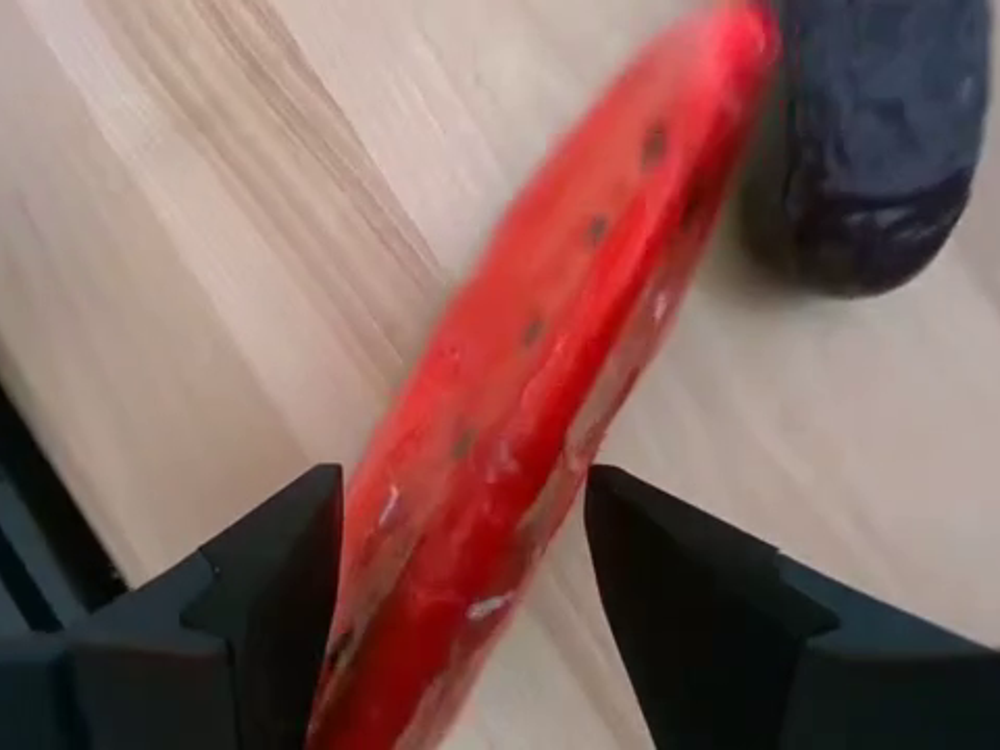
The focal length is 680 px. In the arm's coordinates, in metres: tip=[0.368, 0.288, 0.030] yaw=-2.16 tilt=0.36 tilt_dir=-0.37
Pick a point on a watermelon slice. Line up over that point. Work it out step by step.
Watermelon slice: at (548, 396)
Going straight down, the gripper lands at: (476, 490)
Offset right in the image ≈ 0.010 m
Offset up in the image ≈ 0.016 m
Image right, in the arm's axes = (cos(yaw), sin(yaw)) = (cos(-2.16), sin(-2.16)) = (-0.556, -0.831)
Image up, in the arm's axes = (-sin(yaw), cos(yaw)) = (0.831, -0.556)
Move = offset right × image right + offset up × image up = 0.010 × (-0.556, -0.831) + 0.016 × (0.831, -0.556) = (0.008, -0.017) m
Goal = tip + move = (0.368, 0.288) + (0.008, -0.017) = (0.376, 0.271) m
Distance to move = √(0.008² + (-0.017)²) = 0.019 m
Lined up before the move (within 0.02 m)? 0.019 < 0.02, so yes
